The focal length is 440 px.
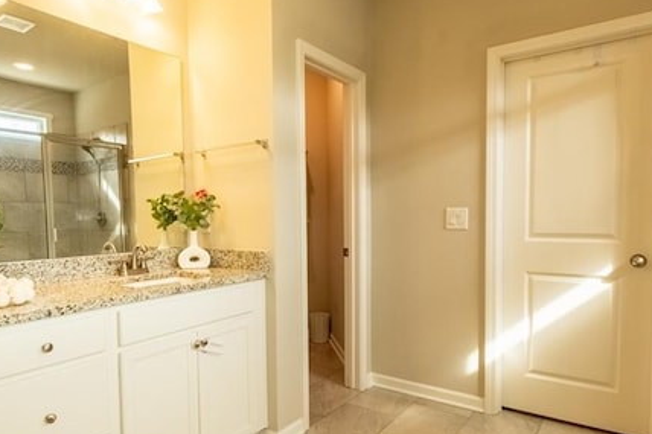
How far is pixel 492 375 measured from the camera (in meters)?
2.48

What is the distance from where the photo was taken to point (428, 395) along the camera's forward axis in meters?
2.70

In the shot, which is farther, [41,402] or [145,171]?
[145,171]

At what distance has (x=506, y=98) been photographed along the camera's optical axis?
2509 millimetres

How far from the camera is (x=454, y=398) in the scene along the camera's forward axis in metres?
2.61

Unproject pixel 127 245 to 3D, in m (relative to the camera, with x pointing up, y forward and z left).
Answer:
(-0.15, 2.21, 1.03)

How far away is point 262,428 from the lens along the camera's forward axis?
6.91ft

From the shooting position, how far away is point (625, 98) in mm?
2213

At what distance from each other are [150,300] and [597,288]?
2.16m

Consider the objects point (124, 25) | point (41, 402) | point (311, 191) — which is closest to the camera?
point (41, 402)

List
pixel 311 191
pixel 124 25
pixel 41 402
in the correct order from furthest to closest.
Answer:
1. pixel 311 191
2. pixel 124 25
3. pixel 41 402

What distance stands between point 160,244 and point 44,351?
1075mm

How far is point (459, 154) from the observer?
2.60 metres

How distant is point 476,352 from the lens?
2.55 m

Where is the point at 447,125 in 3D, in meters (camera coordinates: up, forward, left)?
(0.53, 2.64, -0.71)

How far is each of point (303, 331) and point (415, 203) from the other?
3.47 ft

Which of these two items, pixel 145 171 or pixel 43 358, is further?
pixel 145 171

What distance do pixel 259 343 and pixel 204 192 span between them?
0.83m

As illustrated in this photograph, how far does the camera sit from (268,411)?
2.14 m

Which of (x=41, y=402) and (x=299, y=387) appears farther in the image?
(x=299, y=387)

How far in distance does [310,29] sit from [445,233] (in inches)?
54.7

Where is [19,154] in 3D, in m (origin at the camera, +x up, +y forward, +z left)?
(0.26, 1.79, 1.29)

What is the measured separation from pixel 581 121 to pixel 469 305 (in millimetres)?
1132
